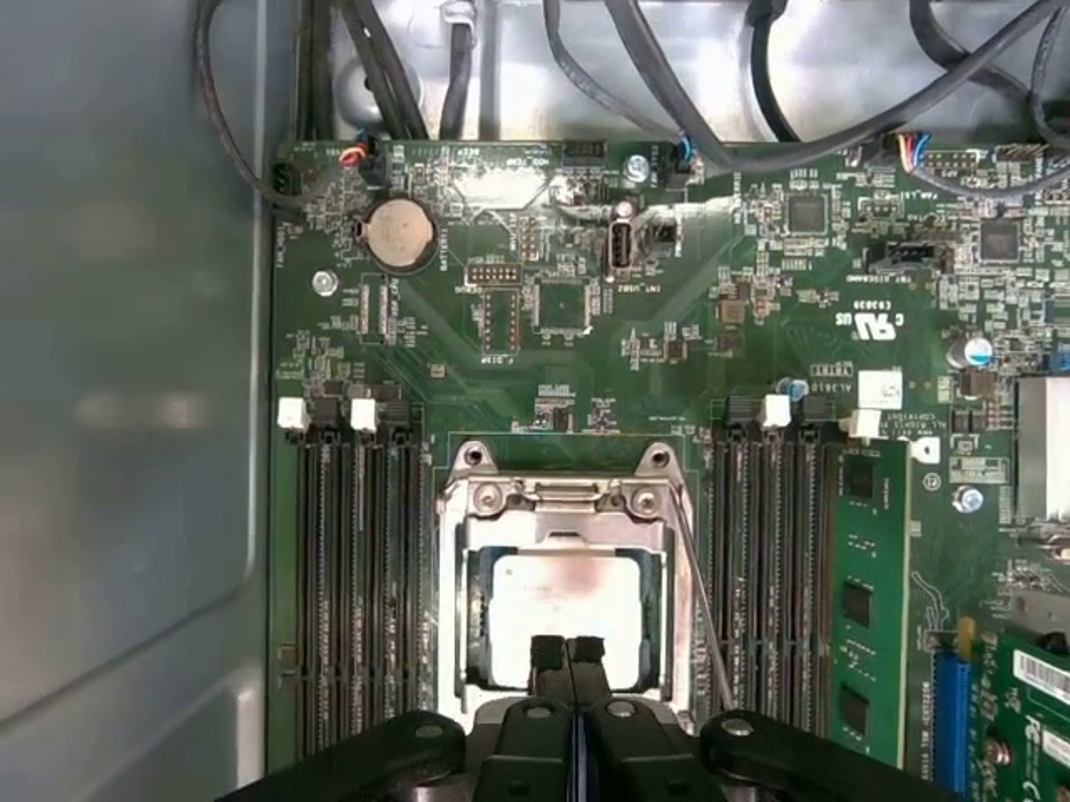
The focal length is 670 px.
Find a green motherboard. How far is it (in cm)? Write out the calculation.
Position in the image: (823, 333)
Endpoints: (272, 452), (1016, 463)
Size in pixels = sqrt((1016 - 272)^2 + (463 - 452)^2) = 744 px
True size: about 22.4 cm
Distance from the camera = focal length * true size / size in pixels = 670 * 22.4 / 744 = 20.2 cm
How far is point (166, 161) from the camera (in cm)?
14.9
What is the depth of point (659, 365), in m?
0.20
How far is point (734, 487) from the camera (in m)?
0.20
